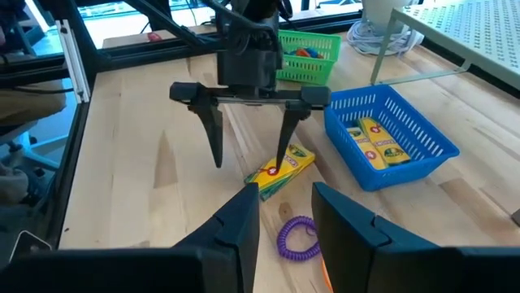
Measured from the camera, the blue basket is 408 millimetres away.
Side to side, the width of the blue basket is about 119 millimetres.
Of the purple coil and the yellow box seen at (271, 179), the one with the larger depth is the yellow box.
